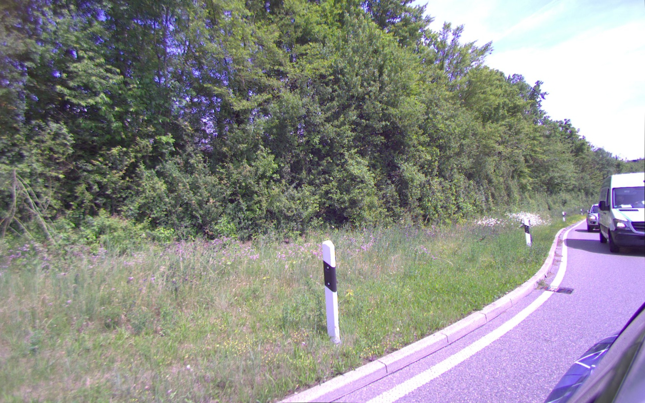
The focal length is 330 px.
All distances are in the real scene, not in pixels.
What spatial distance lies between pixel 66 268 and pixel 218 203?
4232 mm

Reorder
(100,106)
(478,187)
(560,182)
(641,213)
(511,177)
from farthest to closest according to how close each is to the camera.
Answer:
(560,182), (511,177), (478,187), (641,213), (100,106)

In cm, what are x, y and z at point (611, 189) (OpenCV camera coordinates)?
(1039, -28, 1181)

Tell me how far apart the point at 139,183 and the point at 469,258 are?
951 centimetres

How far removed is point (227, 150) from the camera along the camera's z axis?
1195cm

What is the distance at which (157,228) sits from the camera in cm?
1011

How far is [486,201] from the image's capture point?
2435 centimetres

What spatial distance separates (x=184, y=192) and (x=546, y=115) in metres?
49.1

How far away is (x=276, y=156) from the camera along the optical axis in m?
12.7

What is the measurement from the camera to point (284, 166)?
12.5 metres

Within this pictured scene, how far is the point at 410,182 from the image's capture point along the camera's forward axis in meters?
15.7

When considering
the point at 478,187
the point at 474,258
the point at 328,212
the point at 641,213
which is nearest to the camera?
the point at 474,258

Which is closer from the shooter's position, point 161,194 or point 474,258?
point 474,258

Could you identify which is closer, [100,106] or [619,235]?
[100,106]

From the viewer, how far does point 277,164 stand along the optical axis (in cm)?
1224

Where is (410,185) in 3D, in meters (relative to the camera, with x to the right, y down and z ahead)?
(4.29, -0.55, 15.50)

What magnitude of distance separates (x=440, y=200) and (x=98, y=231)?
49.4 feet

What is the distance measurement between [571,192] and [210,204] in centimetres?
6700

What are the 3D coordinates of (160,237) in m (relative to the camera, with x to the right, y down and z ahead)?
(-4.47, 1.10, 9.44)

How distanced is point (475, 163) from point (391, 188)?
432 inches

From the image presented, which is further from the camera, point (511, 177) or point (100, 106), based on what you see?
point (511, 177)

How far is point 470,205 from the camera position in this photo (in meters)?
21.0

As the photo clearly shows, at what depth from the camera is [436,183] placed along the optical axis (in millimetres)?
17605
